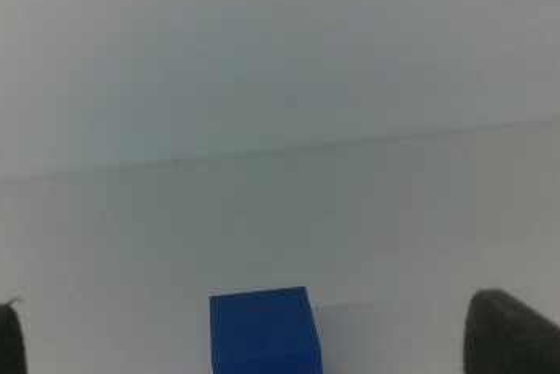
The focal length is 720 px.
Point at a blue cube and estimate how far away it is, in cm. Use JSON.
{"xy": [264, 363], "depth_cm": 31.9}
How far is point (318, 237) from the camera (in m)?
0.508
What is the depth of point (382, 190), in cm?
56.1
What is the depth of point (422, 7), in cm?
59.9
